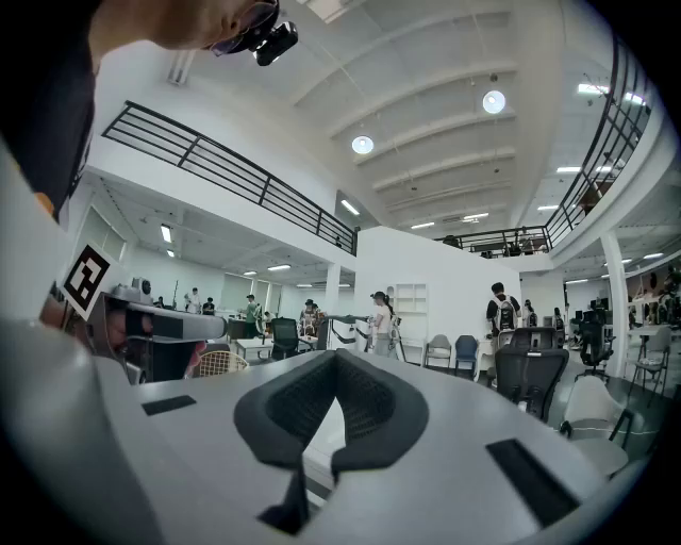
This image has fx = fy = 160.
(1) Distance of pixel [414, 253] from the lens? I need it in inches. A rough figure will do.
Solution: 136 inches or so.
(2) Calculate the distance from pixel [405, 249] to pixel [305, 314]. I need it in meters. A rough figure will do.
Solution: They're about 2.75 meters apart.
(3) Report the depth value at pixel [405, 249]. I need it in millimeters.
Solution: 3588 millimeters or so.
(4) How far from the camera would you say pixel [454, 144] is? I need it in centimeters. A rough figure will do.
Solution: Looks like 295 centimeters.
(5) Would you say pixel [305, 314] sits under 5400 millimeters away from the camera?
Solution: Yes
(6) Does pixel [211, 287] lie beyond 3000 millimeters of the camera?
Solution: Yes
